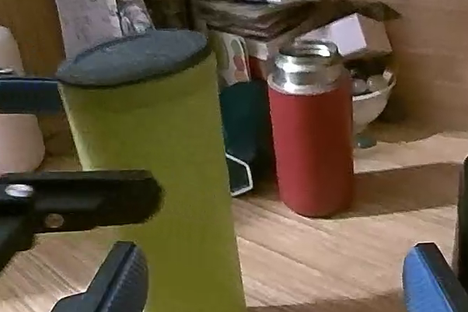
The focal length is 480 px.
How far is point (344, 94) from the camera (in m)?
0.33
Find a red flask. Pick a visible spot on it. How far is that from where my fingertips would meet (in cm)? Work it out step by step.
Where the fingertips would meet: at (276, 264), depth ≈ 12.9 cm
Red flask: at (309, 82), depth ≈ 32.6 cm
Ahead = object depth − fingertip depth = 32.6 − 12.9 = 19.7 cm
Right of the fingertips ≈ 2.5 cm
Down from the fingertips ≈ -7.1 cm
Total distance = √(ahead² + right² + down²) = √(19.7² + 2.5² + (-7.1)²) = 21.1 cm
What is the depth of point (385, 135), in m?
0.48
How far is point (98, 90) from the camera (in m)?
0.16
